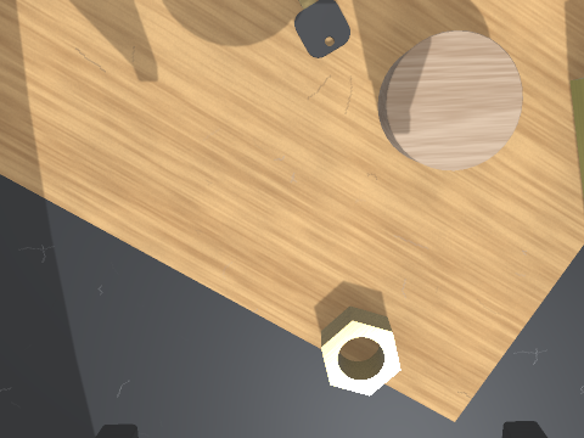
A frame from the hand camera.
Input: From the camera's point of view, is the nut at pixel (x=364, y=370) more than 4 inches away?
Output: Yes.
Input: From the camera's point of view, is the spot at pixel (x=74, y=273) more than 5 inches away?
Output: Yes.
Input: From the camera's point of view, is the key at pixel (x=321, y=26) more than 10 inches away?
Output: No.
Input: From the camera's point of view, is the cylinder at pixel (x=451, y=100) more than 20 inches away?
Output: No.
Input: From the camera's point of view, is the spot at pixel (x=375, y=428) more than 6 inches away?
Output: Yes.
Input: From the camera's point of view, is the spot at pixel (x=565, y=202) more than 6 inches away?
Output: Yes.
Input: Which is farther from the spot the photo was taken from, the spot at pixel (x=428, y=140) or the spot at pixel (x=34, y=129)?
Output: The spot at pixel (x=34, y=129).
